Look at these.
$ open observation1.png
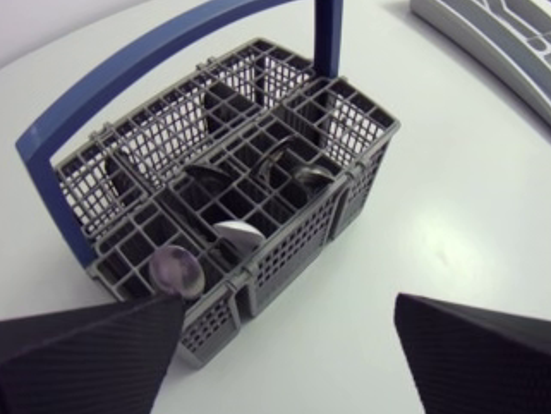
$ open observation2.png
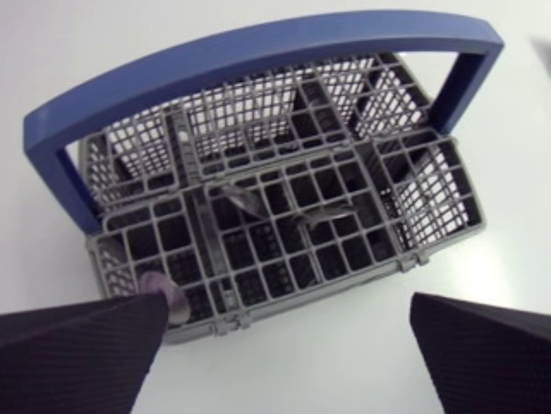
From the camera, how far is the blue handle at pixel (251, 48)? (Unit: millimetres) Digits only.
119
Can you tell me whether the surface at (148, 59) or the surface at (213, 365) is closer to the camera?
surface at (148, 59)
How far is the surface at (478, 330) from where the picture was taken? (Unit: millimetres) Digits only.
71
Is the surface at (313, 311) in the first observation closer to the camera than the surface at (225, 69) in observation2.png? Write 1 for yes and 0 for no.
0
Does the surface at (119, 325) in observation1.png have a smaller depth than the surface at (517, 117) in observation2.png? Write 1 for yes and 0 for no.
1
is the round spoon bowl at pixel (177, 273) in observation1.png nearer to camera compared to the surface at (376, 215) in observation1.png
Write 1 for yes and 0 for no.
1
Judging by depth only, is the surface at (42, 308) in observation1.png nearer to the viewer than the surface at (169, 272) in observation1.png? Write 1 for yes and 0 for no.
0
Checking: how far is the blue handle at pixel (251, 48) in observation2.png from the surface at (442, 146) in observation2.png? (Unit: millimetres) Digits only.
161
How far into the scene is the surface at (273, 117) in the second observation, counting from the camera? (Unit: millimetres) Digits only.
224
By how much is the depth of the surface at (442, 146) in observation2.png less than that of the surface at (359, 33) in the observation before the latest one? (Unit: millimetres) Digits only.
295
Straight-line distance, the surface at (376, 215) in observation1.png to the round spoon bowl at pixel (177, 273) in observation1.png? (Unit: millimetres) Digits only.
230
